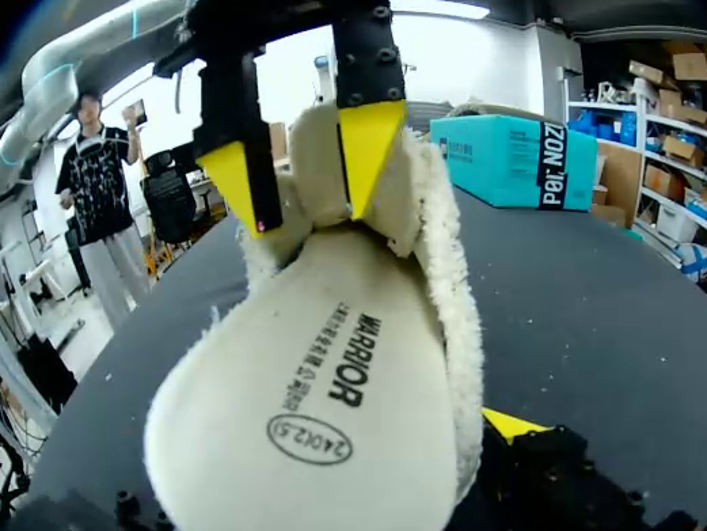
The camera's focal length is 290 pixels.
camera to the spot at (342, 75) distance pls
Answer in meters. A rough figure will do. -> Depth: 0.08 m.
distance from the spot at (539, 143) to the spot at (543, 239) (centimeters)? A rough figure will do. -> Roughly 18 cm in a straight line.
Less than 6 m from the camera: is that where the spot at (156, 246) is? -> yes
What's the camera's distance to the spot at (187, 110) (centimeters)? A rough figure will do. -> Estimated at 262 cm.
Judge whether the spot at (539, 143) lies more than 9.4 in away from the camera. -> yes
